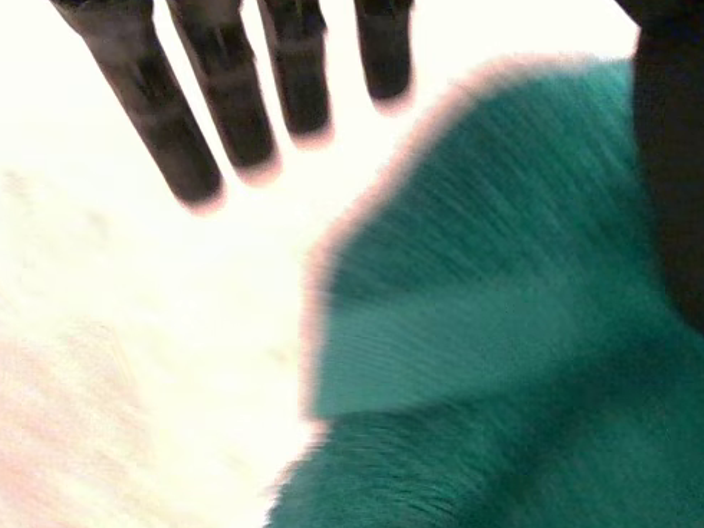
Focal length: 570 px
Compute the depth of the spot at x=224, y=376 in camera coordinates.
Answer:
Looks like 27.3 inches.
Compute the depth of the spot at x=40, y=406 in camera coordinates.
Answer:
Looks like 22.7 inches.
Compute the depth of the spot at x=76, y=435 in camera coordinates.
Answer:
Looks like 23.1 inches.
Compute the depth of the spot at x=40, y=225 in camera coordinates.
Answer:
Looks like 24.6 inches.
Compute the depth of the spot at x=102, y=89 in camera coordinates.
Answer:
Looks like 27.8 inches.
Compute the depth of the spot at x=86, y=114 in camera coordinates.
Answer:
Looks like 27.1 inches.
